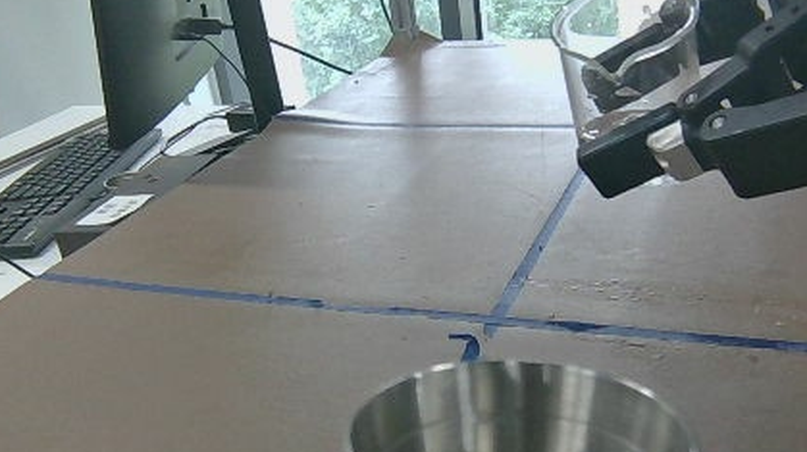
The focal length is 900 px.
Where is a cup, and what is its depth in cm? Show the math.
Pixel: (644, 37)
Edge pixels: (562, 71), (696, 36)
Size in the image = sqrt((696 - 562)^2 + (71 - 36)^2) = 138 px
Physical size: about 5.1 cm
Distance from the camera = focal length * physical size / size in the image = 900 * 5.1 / 138 = 33.3 cm
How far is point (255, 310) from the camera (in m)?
0.65
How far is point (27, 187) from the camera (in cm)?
121.6
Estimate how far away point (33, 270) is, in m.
1.01
